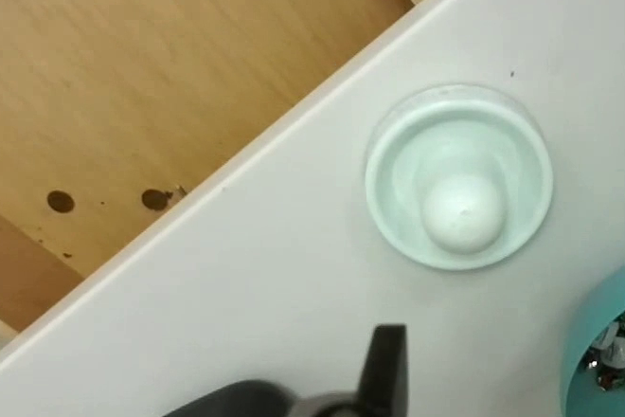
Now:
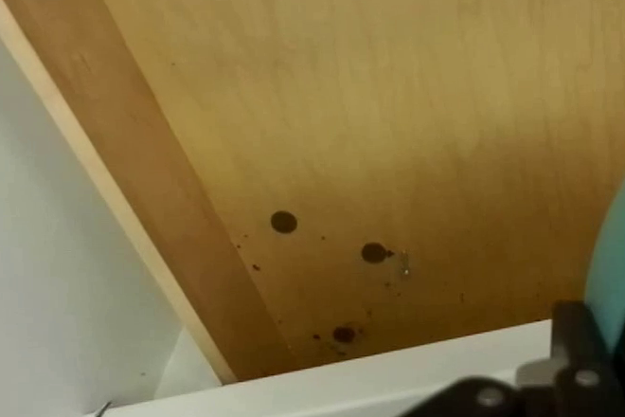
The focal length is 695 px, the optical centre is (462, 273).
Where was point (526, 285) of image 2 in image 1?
hidden
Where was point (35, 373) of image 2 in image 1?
out of view
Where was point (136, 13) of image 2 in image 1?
out of view
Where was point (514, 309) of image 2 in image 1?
hidden
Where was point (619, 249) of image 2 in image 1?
moved
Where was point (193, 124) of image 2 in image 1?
out of view
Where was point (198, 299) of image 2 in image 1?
out of view
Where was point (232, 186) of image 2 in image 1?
out of view
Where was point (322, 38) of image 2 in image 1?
out of view
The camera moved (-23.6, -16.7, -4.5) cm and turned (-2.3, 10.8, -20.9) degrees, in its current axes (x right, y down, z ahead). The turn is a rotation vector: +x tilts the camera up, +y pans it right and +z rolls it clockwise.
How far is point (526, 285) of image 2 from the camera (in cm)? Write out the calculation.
In image 1: hidden, so can't triangulate
Depth ≈ 57.1 cm
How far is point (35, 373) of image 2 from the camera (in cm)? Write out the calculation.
In image 1: out of view, so can't triangulate
Depth ≈ 41.6 cm
